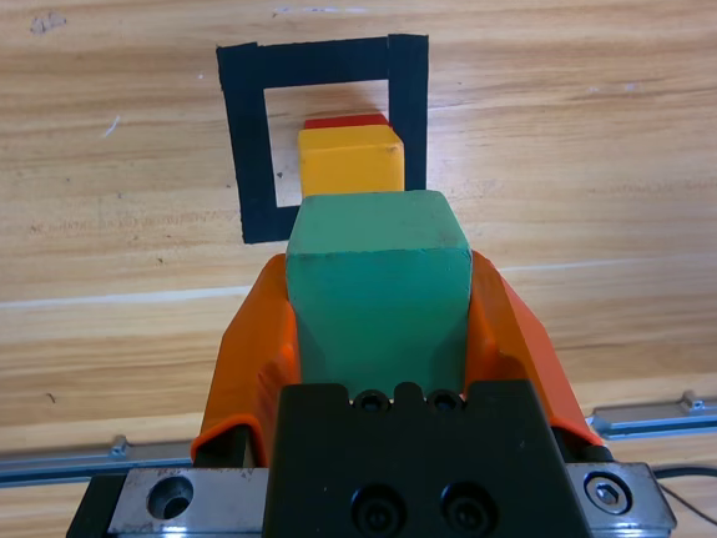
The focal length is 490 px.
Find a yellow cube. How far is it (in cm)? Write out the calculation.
Location: (347, 157)
Edge pixels: (299, 163), (403, 157)
Size in pixels = sqrt((403 - 299)^2 + (163 - 157)^2) = 104 px
Actual size: about 3.8 cm
Distance = focal length * actual size / size in pixels = 490 * 3.8 / 104 = 17.9 cm
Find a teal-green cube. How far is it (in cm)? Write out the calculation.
Location: (379, 262)
Edge pixels: (290, 296), (469, 291)
Size in pixels = sqrt((469 - 290)^2 + (296 - 291)^2) = 179 px
Actual size: about 4.2 cm
Distance = focal length * actual size / size in pixels = 490 * 4.2 / 179 = 11.5 cm
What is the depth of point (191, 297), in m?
0.29
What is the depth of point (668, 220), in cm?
28.3
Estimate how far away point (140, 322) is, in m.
0.29
